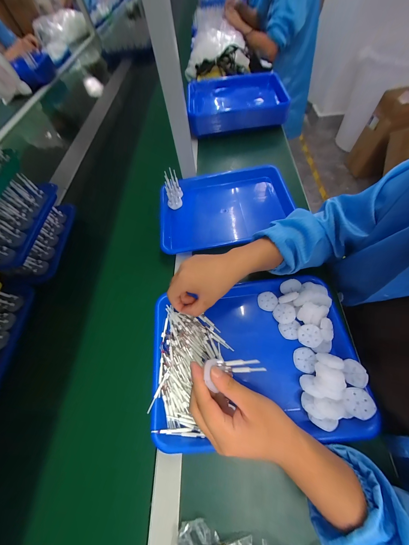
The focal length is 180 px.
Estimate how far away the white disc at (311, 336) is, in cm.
31.9
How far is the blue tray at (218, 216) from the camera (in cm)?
50.2
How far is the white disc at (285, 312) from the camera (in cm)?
34.5
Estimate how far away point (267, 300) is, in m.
0.36
